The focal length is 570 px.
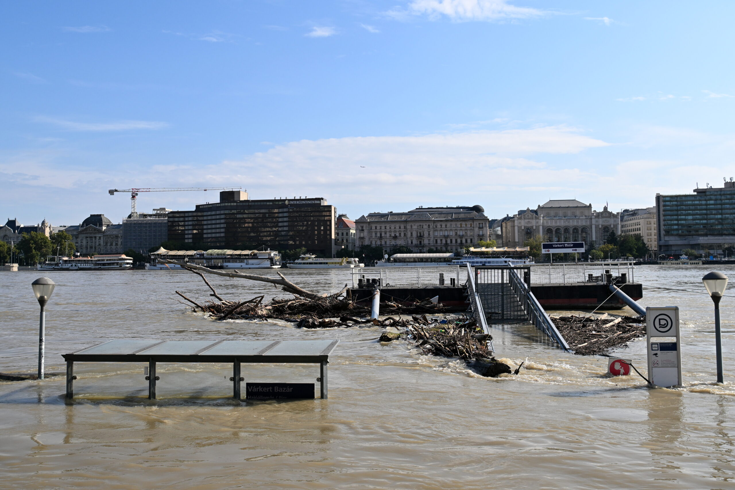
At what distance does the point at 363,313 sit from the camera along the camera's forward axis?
29.8m

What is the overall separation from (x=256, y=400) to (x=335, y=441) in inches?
96.5

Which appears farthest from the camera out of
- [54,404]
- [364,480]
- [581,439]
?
[54,404]

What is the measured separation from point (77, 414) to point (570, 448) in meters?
7.62

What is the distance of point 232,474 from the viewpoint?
6707 mm

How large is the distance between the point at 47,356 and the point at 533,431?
14674 mm

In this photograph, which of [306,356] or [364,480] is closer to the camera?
[364,480]

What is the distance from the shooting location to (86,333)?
24.3 metres

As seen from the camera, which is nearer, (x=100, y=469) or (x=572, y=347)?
(x=100, y=469)

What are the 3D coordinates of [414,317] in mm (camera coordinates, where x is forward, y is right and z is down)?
(25062, 2067, 3199)

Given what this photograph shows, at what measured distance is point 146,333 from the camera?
24266 millimetres

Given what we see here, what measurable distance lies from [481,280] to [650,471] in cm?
3071

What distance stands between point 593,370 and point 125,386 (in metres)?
10.7

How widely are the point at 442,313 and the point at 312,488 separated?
25.7 metres

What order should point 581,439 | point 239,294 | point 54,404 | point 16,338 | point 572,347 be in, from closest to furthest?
point 581,439 → point 54,404 → point 572,347 → point 16,338 → point 239,294

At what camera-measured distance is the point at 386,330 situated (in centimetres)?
2305

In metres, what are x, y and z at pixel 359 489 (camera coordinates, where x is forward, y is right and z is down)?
(6.33, -0.09, 2.72)

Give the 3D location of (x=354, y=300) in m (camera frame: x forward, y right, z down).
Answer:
(31.45, -0.72, 3.05)

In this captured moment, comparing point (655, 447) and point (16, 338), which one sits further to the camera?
point (16, 338)

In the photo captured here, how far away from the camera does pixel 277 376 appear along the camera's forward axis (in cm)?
1038

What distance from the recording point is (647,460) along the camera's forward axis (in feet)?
23.4

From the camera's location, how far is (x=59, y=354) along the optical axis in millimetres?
17469

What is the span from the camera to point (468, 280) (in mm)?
29562
